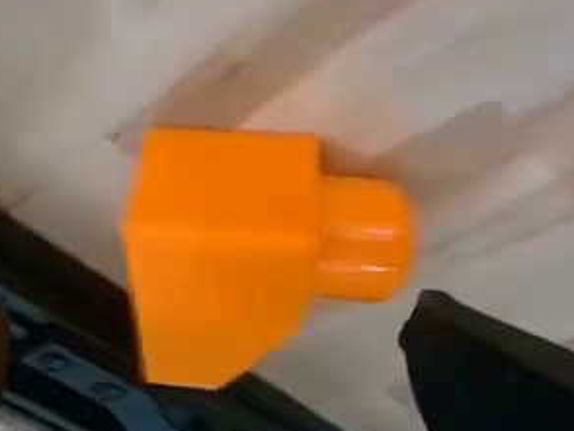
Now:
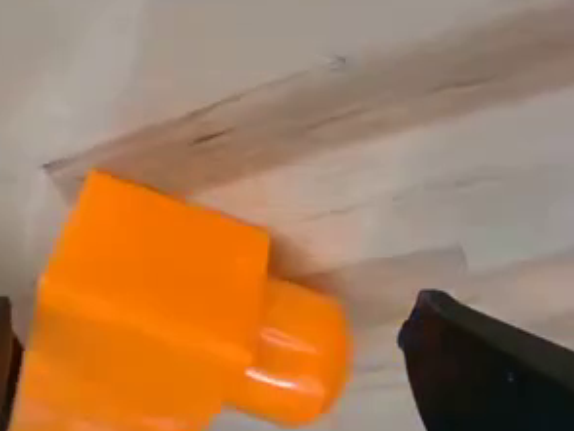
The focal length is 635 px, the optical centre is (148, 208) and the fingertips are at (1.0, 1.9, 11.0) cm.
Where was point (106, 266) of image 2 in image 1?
[172, 199]
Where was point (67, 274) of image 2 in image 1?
[144, 219]
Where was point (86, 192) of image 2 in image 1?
[145, 147]
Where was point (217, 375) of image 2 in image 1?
[296, 272]
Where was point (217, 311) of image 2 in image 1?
[275, 212]
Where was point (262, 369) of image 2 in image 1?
[335, 259]
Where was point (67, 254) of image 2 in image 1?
[140, 203]
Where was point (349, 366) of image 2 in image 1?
[419, 243]
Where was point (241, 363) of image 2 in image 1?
[314, 258]
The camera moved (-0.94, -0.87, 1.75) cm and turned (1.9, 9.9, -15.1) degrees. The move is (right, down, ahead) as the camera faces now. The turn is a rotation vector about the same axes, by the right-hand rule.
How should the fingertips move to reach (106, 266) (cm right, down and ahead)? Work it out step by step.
In image 1: (172, 199)
Lens distortion: small
Corrected for the turn = (172, 199) rotated by (-1.9, -9.9, 15.1) degrees = (62, 212)
Disparity in y = 212 - 266 = -54 px
Pixels from centre = 212 - 208 = 4 px
Depth = (focal length * move down - pixels from centre * move ahead) / disparity = (635 * (-0.87) - 4 * 1.75) / (-54) = (-552.45 - 7) / (-54) = -559.45 / (-54) = 10.4 cm
Right of the camera = (x - centre x) * depth / focal length = (106 - 148) * 10.4 / 635 = -0.7 cm
Down from the camera = (y - centre y) * depth / focal length = (266 - 208) * 10.4 / 635 = 0.9 cm
Offset = (right, down, depth) - fingertips = (-0.7, 0.9, 10.4) - (1.0, 1.9, 11.0) = (-1.7, -1.0, -0.6) cm
Is that point where the fingertips would close? maybe
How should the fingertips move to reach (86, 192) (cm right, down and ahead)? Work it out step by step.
In image 1: (145, 147)
Lens distortion: small
Corrected for the turn = (145, 147) rotated by (-1.9, -9.9, 15.1) degrees = (49, 154)
Disparity in y = 154 - 192 = -38 px
Pixels from centre = 154 - 208 = -54 px
Depth = (focal length * move down - pixels from centre * move ahead) / disparity = (635 * (-0.87) - (-54) * 1.75) / (-38) = (-552.45 - (-94.5)) / (-38) = -457.95 / (-38) = 12.1 cm
Right of the camera = (x - centre x) * depth / focal length = (86 - 148) * 12.1 / 635 = -1.2 cm
Down from the camera = (y - centre y) * depth / focal length = (192 - 208) * 12.1 / 635 = -0.3 cm
Offset = (right, down, depth) - fingertips = (-1.2, -0.3, 12.1) - (1.0, 1.9, 11.0) = (-2.2, -2.2, 1.1) cm
Is that point where the fingertips would close? no
